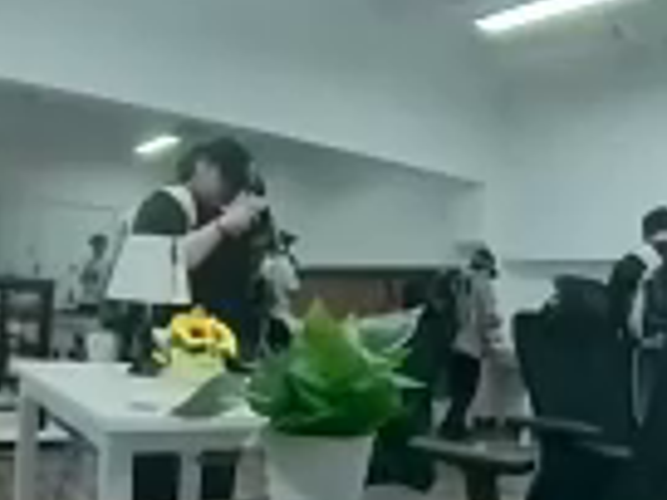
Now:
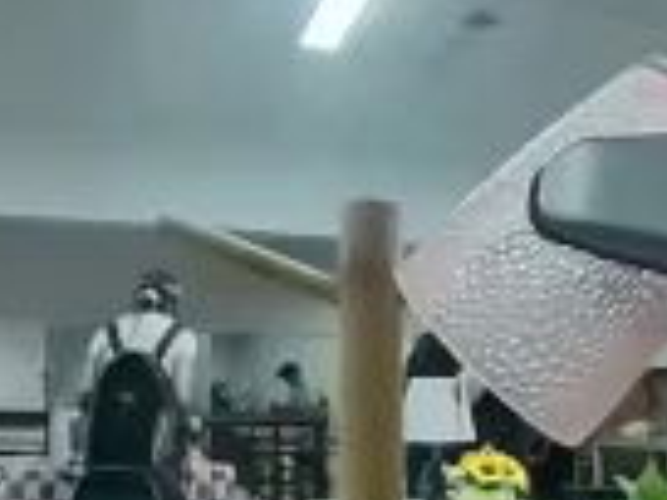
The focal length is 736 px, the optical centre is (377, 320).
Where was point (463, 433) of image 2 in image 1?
[176, 295]
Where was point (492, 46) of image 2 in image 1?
out of view
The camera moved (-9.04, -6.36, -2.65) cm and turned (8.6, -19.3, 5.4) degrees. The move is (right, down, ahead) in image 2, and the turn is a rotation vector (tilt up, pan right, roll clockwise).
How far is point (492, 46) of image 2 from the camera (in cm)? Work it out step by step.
Match in image 1: out of view, so can't triangulate
Estimated depth ≈ 472.2 cm
